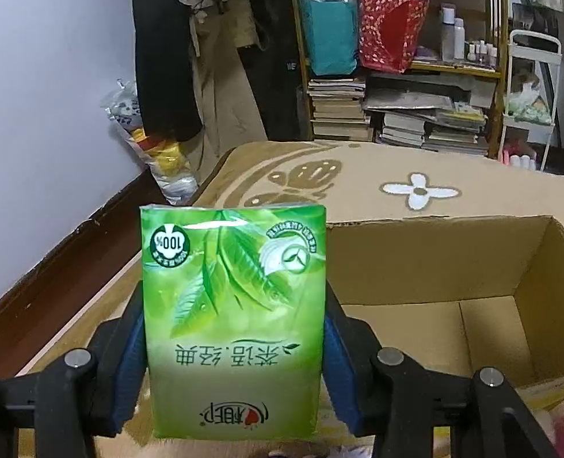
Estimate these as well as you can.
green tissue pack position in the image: [233, 323]
